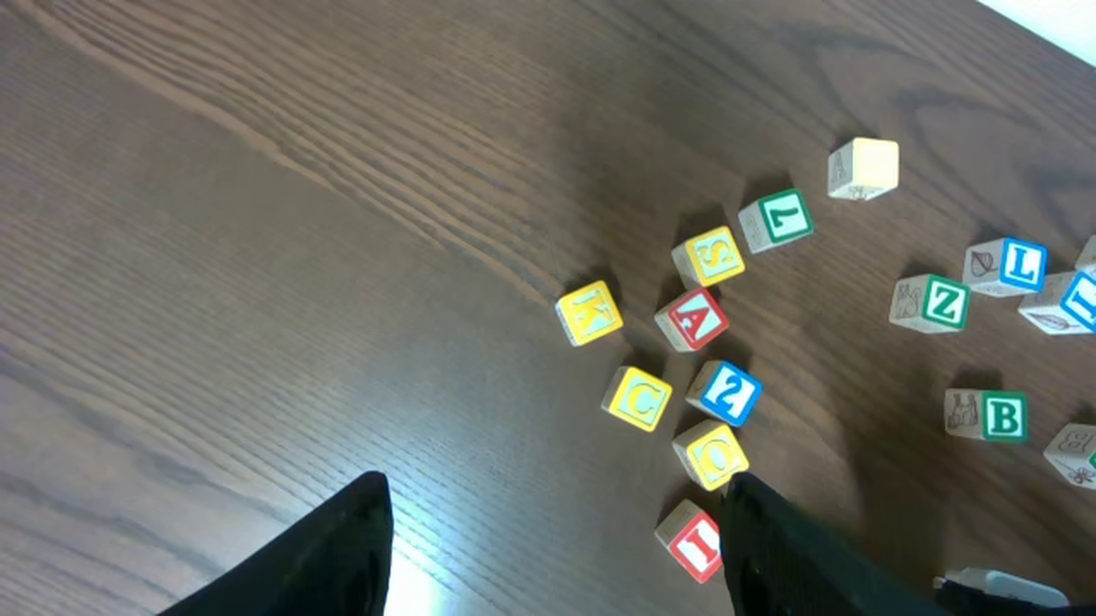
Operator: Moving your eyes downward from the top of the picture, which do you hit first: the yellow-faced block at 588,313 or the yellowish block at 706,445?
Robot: the yellow-faced block
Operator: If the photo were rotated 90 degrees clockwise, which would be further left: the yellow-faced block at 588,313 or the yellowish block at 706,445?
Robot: the yellowish block
